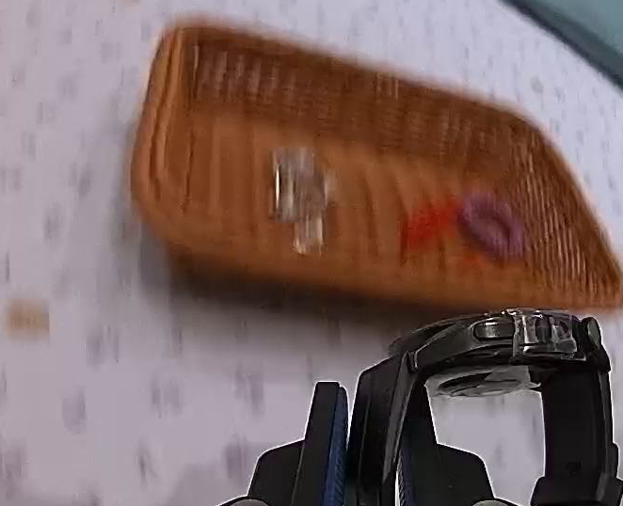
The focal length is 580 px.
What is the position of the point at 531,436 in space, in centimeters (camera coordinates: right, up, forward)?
(12.0, -10.3, 29.5)

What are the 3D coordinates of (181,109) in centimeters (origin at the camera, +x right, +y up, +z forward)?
(-7.5, 8.1, 31.8)

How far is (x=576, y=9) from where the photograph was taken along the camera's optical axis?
75.4cm

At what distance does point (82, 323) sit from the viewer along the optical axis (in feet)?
0.791

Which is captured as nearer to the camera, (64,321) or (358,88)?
(64,321)

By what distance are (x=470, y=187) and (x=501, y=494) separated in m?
0.234

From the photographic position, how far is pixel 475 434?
0.932 ft

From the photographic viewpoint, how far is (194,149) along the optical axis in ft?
1.105

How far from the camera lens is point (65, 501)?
18.6 centimetres

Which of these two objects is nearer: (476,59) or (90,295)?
(90,295)

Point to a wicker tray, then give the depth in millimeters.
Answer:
(236, 76), 358 millimeters

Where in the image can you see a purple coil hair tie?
(491, 223)

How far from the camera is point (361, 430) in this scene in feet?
0.364

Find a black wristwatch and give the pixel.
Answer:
[510,358]

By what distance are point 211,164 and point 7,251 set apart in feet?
0.430

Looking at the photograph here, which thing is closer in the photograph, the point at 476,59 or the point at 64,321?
the point at 64,321

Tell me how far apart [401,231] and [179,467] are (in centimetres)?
19.8

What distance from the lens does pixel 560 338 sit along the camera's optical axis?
0.367 ft

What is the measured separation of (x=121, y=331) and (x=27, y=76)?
0.640ft

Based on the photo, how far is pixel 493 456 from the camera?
0.912 feet
